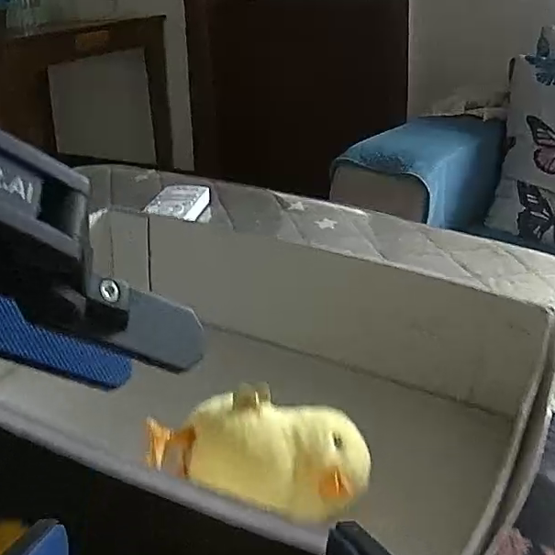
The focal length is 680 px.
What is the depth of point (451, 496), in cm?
29.5
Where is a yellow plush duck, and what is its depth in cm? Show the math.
Location: (300, 460)
Edge pixels: (187, 421), (367, 482)
Size in the image = √((367 - 187)² + (482 - 421)²) = 190 px
True size ≈ 7.5 cm
Depth = focal length · true size / size in the image = 680 · 7.5 / 190 = 26.8 cm
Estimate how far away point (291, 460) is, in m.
0.25
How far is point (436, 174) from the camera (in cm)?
121.1
